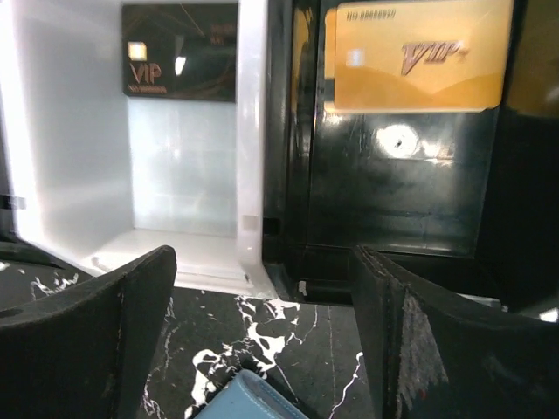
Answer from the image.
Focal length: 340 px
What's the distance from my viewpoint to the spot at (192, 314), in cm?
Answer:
approximately 24.6 cm
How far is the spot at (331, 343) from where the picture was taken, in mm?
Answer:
approximately 229 mm
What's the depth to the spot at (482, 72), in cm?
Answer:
approximately 17.3 cm
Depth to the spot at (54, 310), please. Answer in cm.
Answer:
approximately 7.5 cm
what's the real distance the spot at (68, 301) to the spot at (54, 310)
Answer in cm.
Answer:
approximately 0.7 cm
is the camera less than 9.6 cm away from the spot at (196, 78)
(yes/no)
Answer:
no
